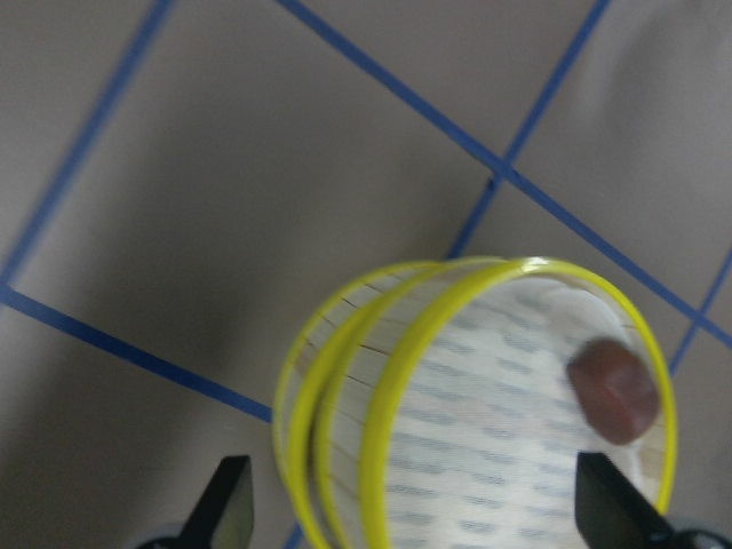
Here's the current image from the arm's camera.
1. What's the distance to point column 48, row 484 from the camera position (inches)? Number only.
12.9
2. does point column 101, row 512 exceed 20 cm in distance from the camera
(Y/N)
Y.
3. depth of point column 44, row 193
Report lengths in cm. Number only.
30.6
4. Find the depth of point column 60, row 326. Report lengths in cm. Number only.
31.8
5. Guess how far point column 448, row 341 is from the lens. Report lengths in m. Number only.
0.299
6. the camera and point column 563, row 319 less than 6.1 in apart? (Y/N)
N.
